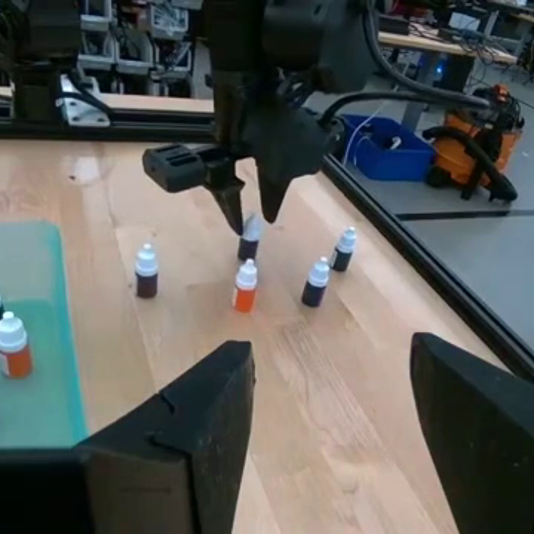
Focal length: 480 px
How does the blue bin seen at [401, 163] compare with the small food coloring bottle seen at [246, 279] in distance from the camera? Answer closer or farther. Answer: farther
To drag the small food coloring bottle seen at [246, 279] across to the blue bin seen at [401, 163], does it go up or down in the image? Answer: up
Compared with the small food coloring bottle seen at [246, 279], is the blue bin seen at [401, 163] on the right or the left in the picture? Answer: right
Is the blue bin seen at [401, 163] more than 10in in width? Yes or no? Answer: Yes.
